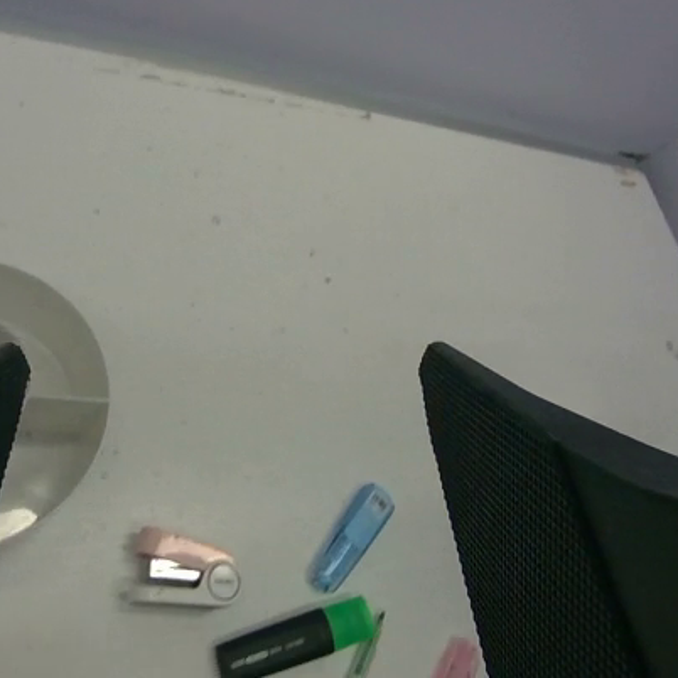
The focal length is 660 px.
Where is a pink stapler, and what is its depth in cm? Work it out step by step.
Position in the image: (182, 572)
Endpoints: (142, 564), (236, 570)
Size in pixels = sqrt((236 - 142)^2 + (570 - 564)^2) = 94 px
Real size: about 5.6 cm
Distance = focal length * real size / size in pixels = 660 * 5.6 / 94 = 39.3 cm
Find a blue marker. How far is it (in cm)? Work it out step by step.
Position in the image: (370, 508)
Endpoints: (317, 589), (383, 489)
Size in pixels = sqrt((383 - 317)^2 + (589 - 489)^2) = 120 px
Real size: about 8.5 cm
Distance = focal length * real size / size in pixels = 660 * 8.5 / 120 = 46.8 cm
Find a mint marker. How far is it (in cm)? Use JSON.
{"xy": [306, 636], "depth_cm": 40.3}
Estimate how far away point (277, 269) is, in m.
0.55
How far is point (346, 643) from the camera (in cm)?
41.4
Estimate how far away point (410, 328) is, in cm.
57.7
